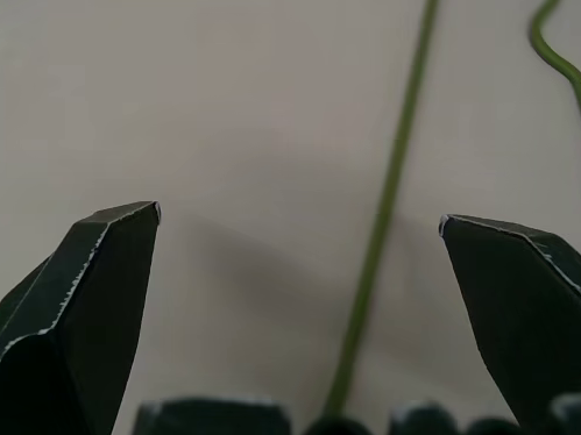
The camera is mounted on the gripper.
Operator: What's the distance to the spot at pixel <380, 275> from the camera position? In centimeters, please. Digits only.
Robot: 13.8
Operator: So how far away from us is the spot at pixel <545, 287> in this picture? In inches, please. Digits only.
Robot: 2.8
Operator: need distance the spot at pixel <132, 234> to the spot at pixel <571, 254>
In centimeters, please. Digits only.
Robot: 7.2
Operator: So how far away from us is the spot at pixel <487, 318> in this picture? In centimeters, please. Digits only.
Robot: 8.7
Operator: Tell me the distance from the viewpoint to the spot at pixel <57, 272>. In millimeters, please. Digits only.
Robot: 62
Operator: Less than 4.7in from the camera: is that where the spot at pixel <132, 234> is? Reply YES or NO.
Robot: YES
